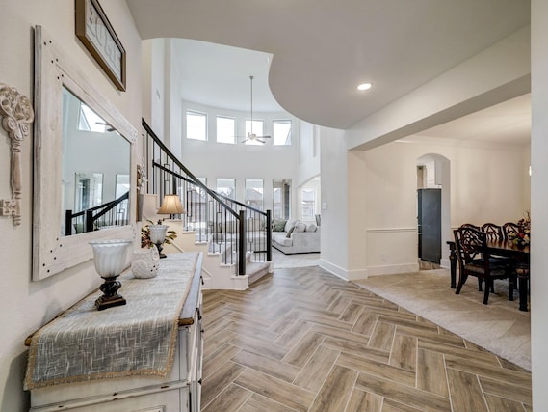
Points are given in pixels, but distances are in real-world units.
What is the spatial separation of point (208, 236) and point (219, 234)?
2.44 m

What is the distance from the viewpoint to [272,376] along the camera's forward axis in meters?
1.84

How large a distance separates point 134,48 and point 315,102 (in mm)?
2139

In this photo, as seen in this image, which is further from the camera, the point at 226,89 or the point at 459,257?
the point at 226,89

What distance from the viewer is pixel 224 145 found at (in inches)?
362

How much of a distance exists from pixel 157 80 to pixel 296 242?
193 inches

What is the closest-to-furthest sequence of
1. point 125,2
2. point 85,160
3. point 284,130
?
point 85,160 → point 125,2 → point 284,130

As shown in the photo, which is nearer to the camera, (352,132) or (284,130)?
(352,132)

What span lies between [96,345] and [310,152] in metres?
8.07

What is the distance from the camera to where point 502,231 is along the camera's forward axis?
4.41m

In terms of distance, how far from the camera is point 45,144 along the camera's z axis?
2.89 ft

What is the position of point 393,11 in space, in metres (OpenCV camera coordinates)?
(0.86, -1.40, 1.73)

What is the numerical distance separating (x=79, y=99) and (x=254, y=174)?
8.45 meters

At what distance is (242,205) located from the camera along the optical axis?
407 centimetres

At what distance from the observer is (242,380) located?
180 centimetres

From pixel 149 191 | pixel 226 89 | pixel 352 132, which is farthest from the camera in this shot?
pixel 226 89

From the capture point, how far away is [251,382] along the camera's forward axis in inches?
70.0

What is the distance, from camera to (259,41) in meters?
2.09

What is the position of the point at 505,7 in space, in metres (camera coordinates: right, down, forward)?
(1.59, -1.37, 1.65)

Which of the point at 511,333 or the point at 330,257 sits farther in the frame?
the point at 330,257

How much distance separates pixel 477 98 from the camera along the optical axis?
2.22m

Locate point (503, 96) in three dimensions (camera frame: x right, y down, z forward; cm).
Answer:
(209, -99, 217)

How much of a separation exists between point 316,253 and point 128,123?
5.99 m
